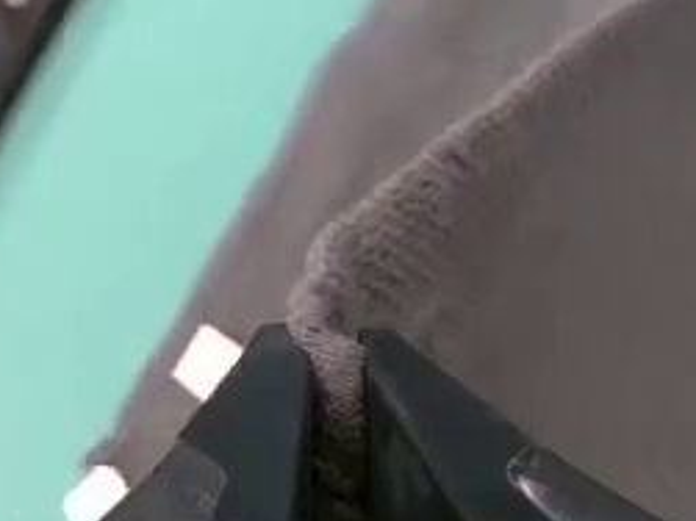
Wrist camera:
Checking the surface at 320,347 against the surface at 334,78, the one with less depth is the surface at 320,347.
The photo places the surface at 18,37 at a depth of 49.1 cm.
The distance from the camera to the surface at 145,29 exceeds that to the surface at 544,464 by 37.8 cm.
Seen from the camera, the surface at 167,200 lies at a depth of 40.6 cm.
The depth at the surface at 54,422 is 38.8 cm.
A straight line from the surface at 54,422 to the surface at 18,37 would be 23.2 cm long.
